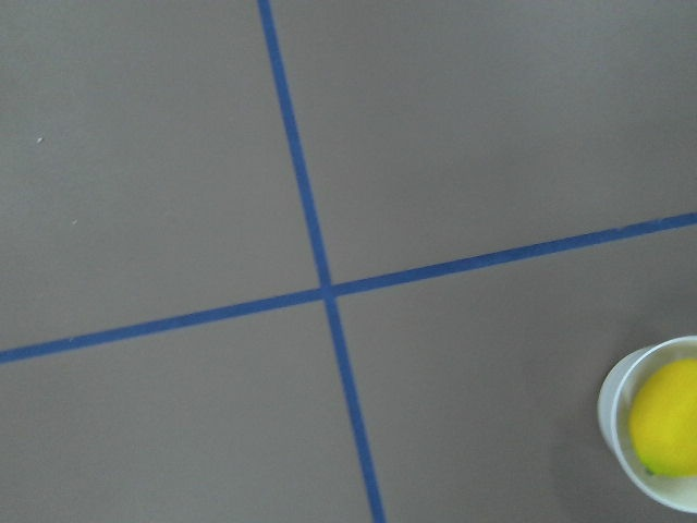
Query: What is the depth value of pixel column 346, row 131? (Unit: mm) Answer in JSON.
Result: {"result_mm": 411}
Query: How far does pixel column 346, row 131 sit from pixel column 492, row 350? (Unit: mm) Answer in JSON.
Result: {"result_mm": 210}
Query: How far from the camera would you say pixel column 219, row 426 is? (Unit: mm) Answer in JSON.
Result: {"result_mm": 398}
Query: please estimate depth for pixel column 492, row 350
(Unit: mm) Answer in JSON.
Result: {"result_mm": 398}
